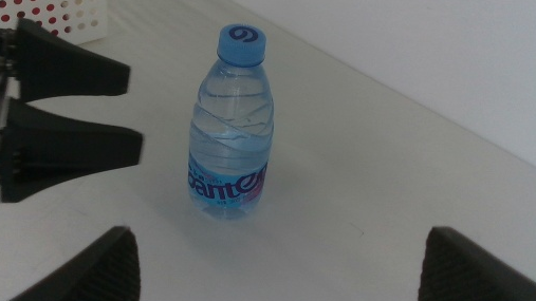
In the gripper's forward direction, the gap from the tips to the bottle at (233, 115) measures 215 millimeters.
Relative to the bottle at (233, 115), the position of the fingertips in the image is lower.
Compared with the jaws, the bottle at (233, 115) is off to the left.
